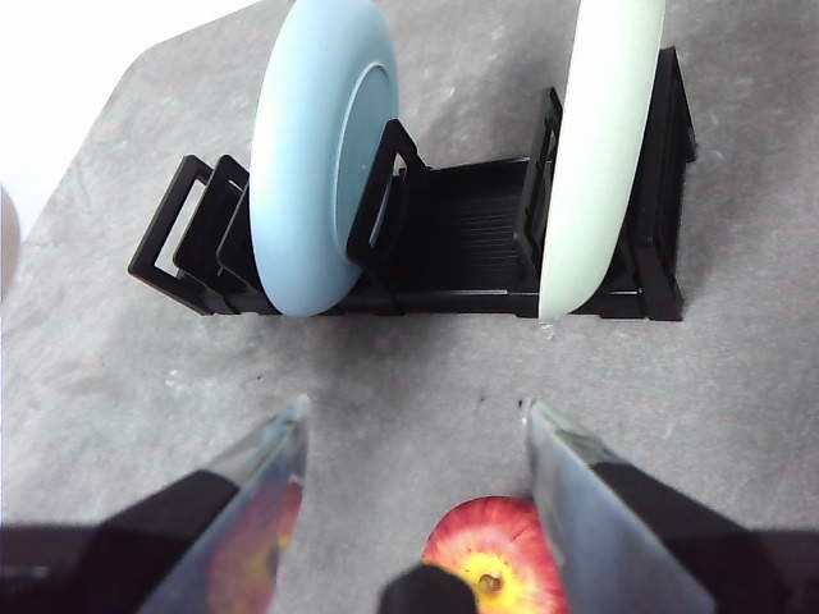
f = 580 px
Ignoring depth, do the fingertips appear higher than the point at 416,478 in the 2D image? yes
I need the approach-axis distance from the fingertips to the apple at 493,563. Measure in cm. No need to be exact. 7
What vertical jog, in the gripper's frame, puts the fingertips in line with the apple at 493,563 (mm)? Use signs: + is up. -113
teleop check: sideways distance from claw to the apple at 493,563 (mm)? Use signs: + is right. +31
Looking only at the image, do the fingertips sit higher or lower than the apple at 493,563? higher
